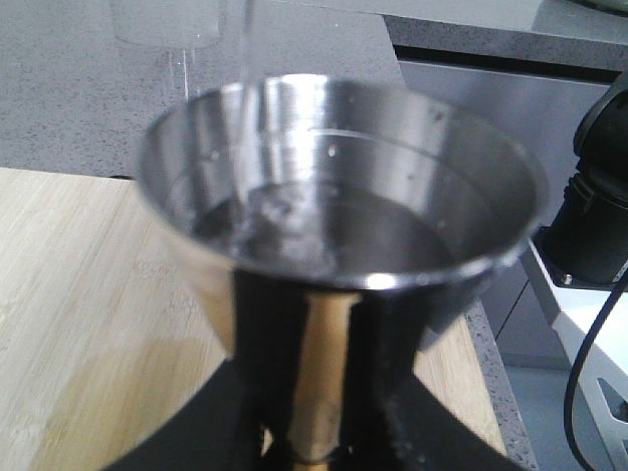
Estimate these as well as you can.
| farther from viewpoint the jigger near (339, 229) vs the surface at (175, 128) | The jigger near (339, 229). |
| the surface at (606, 47)/the surface at (148, 246) closer to camera | The surface at (148, 246). |
| the surface at (66, 389) compared to the surface at (273, 274), nearer | The surface at (273, 274). |
| the surface at (456, 74) depth (from camera) | 724 mm. |
| distance from camera to the surface at (563, 37) | 678 mm. |
